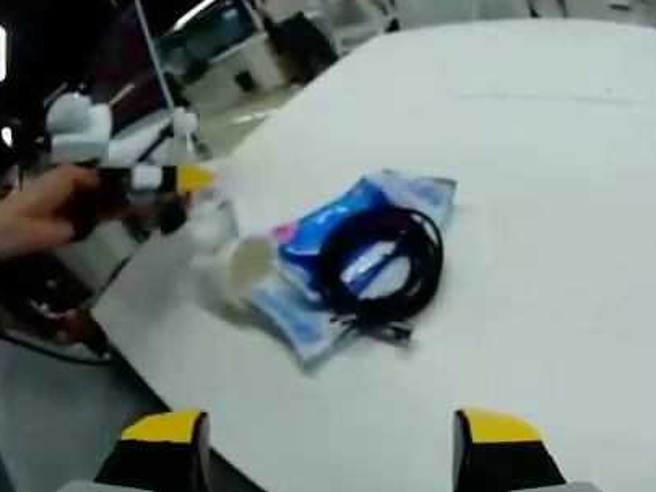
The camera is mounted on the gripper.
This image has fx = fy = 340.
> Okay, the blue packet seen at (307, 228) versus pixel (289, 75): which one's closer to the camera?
the blue packet seen at (307, 228)
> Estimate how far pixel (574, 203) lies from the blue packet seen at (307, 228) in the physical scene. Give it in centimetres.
roughly 26.5 centimetres
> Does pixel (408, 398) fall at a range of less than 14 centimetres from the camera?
no
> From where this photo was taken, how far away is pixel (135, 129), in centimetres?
roughly 64.2 centimetres
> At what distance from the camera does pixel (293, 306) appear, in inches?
roughly 11.7 inches
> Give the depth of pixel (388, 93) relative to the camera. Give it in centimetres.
roughly 59.4 centimetres
